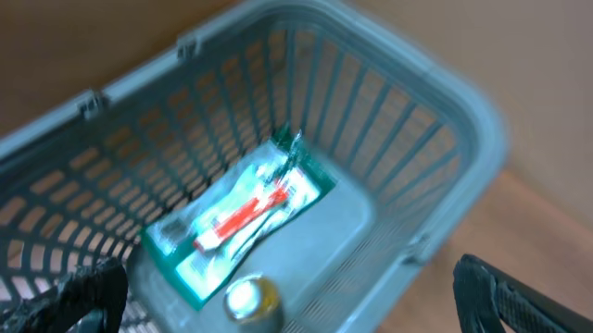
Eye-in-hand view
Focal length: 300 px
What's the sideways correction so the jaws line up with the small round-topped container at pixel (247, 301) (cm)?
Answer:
4.6 cm to the left.
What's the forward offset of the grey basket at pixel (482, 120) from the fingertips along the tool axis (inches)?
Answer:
7.0 in.
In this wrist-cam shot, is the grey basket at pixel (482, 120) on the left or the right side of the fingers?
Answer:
Right.
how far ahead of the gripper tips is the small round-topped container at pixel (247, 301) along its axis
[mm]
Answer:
125 mm.
